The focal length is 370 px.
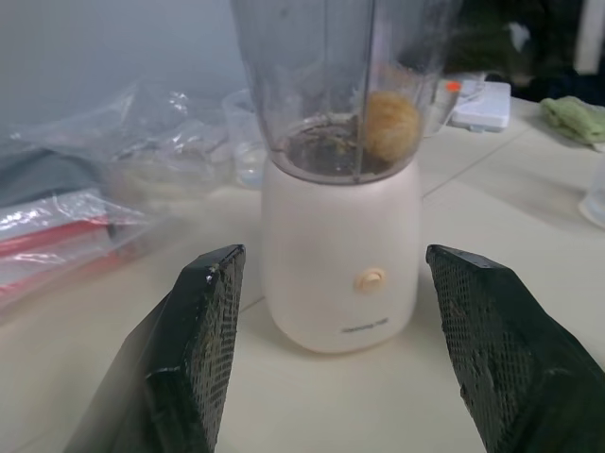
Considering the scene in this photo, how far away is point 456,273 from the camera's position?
0.277ft

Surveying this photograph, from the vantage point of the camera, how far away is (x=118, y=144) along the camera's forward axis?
1.544ft

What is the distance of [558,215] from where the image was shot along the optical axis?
0.42 meters

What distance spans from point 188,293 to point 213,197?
439 millimetres

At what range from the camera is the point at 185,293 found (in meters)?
0.07

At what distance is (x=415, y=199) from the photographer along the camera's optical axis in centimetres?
26.0

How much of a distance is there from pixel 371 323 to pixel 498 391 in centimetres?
22.8

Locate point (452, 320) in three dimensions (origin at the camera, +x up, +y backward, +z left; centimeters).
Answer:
(-2.2, -8.8, -3.6)

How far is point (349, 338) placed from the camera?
29.2 centimetres

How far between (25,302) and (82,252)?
0.07 metres

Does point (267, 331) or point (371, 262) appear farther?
point (267, 331)

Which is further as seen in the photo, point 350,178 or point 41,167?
point 41,167

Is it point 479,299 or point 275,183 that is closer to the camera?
point 479,299

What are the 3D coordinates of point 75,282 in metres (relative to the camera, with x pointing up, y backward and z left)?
(-0.058, -0.378, 0.231)

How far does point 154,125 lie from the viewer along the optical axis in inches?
20.39

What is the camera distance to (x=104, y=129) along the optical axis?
47.1 cm

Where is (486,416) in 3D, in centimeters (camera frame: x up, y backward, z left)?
(-3.6, -7.0, -3.5)

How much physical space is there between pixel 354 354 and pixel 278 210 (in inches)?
5.31

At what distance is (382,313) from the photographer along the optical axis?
0.29m

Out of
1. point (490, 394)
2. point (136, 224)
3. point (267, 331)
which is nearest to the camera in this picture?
point (490, 394)

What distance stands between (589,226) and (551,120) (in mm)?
291

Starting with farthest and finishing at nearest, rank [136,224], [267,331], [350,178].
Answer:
[136,224]
[267,331]
[350,178]

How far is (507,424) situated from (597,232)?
44.3cm
